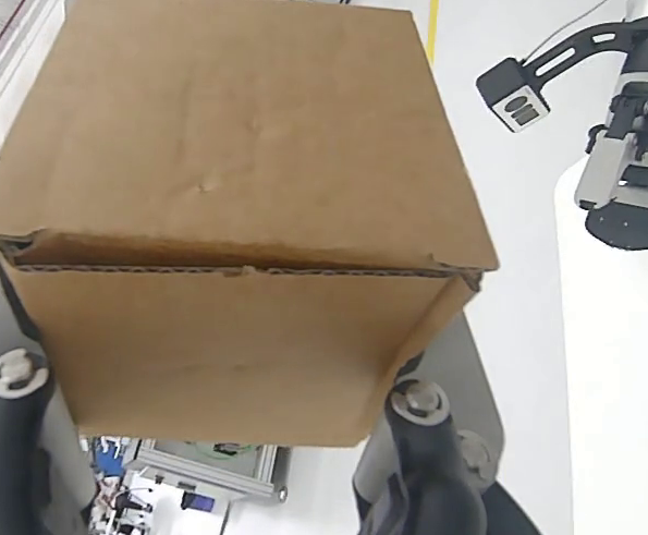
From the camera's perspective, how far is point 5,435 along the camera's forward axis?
0.071 m

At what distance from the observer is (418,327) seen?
0.320 ft

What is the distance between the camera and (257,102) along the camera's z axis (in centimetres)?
9.9

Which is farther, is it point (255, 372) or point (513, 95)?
point (513, 95)

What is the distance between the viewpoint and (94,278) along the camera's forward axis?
7.8 centimetres

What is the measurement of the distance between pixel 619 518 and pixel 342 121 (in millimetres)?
604

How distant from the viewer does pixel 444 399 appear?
0.313 ft

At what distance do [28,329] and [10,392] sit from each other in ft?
0.047

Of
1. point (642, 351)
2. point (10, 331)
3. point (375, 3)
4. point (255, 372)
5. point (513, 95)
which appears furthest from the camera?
point (375, 3)

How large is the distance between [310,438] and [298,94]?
83mm

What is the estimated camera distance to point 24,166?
0.260 feet

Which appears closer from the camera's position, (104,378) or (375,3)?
(104,378)

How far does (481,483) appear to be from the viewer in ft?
0.303

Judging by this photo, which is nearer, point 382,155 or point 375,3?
point 382,155

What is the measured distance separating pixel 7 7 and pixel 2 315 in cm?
904.7

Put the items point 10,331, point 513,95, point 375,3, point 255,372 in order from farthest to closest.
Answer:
point 375,3 > point 513,95 > point 255,372 > point 10,331

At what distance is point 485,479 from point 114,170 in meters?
0.081

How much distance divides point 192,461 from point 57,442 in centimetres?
320.8

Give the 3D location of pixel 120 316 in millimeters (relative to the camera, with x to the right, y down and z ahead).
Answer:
(-35, 9, 87)

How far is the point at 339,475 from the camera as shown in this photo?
2.567 m

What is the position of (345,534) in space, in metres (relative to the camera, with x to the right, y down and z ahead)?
(0.097, 1.173, 2.329)

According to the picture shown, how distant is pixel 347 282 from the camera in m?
0.085

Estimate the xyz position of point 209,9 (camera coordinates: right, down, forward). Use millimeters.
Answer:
(-26, -60, 116)
